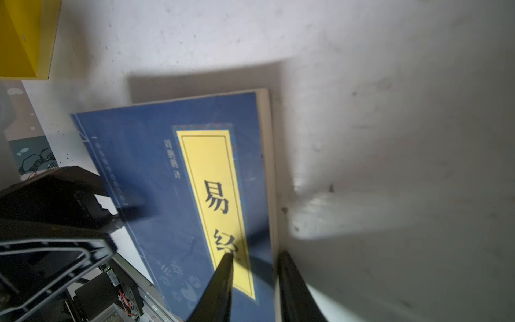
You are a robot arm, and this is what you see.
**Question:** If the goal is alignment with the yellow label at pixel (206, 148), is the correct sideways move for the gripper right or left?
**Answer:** left

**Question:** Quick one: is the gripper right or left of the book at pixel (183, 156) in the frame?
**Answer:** right

